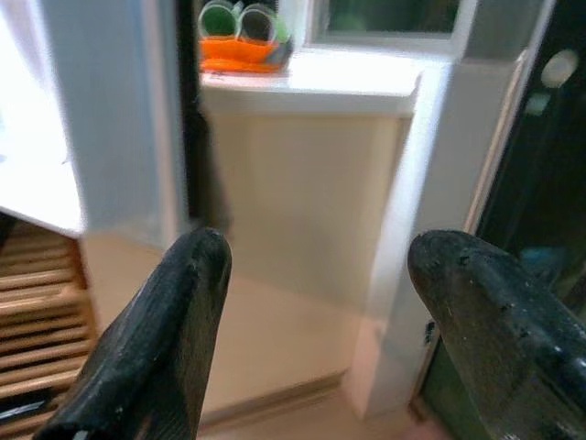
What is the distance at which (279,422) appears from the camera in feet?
2.982

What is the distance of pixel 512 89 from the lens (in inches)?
23.50

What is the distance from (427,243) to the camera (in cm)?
9.4

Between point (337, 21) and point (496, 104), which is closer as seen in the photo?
point (496, 104)

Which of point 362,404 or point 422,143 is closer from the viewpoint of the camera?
point 422,143

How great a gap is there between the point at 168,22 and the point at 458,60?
0.467m

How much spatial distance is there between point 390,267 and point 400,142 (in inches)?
10.53

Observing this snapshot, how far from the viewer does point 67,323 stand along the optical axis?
78.4 cm

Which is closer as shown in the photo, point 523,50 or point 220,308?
point 220,308

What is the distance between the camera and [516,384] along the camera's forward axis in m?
0.062

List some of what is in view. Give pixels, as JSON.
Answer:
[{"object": "white ledge", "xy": [311, 79]}, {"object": "orange holder", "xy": [239, 51]}]

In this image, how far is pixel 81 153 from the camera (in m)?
0.275

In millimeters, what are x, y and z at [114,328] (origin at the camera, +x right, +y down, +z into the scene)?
(-30, 19, 61)

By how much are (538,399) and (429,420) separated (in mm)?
1047

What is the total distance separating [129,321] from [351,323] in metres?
0.846

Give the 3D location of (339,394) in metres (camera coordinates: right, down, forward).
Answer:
(0.122, 0.482, 0.994)

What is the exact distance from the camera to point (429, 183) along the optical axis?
0.647 metres

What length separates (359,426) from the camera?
912mm
